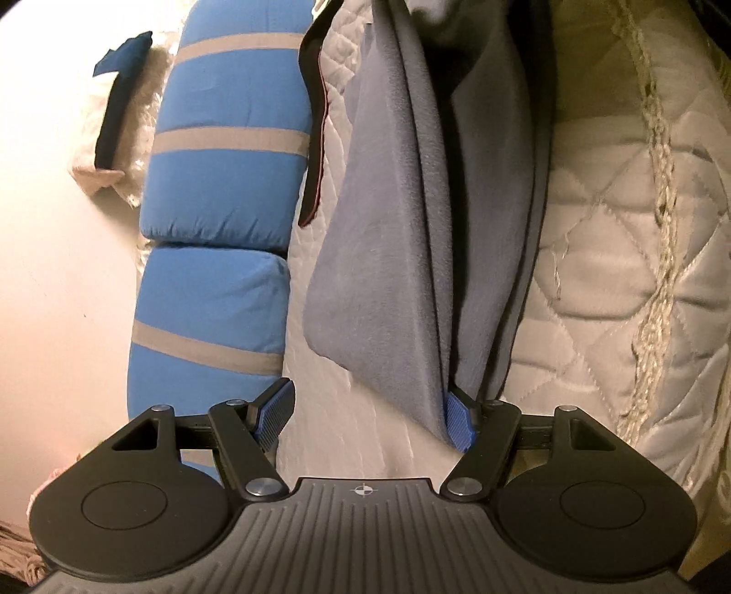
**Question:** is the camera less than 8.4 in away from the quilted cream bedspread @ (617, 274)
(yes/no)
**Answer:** yes

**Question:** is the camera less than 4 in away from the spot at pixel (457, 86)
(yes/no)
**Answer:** no

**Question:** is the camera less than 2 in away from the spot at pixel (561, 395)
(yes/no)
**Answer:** no

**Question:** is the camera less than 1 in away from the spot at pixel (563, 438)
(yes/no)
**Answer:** no

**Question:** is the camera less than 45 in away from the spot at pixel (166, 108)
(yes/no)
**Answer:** yes

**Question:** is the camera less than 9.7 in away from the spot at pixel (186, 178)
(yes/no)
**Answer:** no

